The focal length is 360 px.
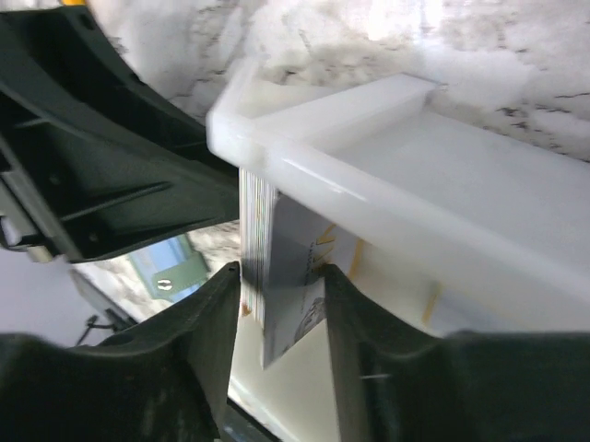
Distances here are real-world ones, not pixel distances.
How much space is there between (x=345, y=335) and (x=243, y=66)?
5.72 inches

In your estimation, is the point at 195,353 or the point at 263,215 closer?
the point at 195,353

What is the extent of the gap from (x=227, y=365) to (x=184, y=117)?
0.126 metres

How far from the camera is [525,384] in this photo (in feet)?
0.098

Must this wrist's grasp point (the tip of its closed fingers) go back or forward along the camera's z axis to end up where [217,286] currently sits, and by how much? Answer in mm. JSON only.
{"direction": "back", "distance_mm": 35}

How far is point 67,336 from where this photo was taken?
841mm

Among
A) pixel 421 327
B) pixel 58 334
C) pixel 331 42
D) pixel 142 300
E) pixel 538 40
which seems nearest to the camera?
pixel 538 40

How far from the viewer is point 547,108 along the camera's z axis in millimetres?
105

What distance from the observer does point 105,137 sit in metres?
0.139

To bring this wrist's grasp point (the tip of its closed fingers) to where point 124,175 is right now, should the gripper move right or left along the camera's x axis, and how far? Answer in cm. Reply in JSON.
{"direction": "left", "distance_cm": 6.7}

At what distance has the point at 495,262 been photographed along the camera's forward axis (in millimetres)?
62

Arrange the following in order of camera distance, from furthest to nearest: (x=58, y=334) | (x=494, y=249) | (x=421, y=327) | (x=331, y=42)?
(x=58, y=334) → (x=421, y=327) → (x=331, y=42) → (x=494, y=249)

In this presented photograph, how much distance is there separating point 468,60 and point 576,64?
2.8 centimetres

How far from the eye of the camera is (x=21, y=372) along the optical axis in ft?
0.113

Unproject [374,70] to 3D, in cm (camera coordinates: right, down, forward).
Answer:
(2.9, -5.8, 13.5)

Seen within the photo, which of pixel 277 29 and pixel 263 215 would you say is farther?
pixel 277 29

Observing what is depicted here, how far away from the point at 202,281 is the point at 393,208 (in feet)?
0.891

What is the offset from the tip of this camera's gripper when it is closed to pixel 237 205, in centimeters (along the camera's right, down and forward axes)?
(-2.0, -2.7, 0.7)

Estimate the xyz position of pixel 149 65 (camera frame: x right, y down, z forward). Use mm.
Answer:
(-97, -103, 235)

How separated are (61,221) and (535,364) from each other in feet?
0.555

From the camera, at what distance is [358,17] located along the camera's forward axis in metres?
0.130

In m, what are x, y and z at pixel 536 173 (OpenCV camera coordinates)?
(0.062, -0.013, 0.093)

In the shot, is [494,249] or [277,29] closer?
[494,249]

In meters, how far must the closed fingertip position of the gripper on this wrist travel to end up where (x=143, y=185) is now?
0.070

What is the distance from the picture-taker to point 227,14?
17.1cm

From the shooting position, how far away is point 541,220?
0.075 metres

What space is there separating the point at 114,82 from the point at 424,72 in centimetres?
14.2
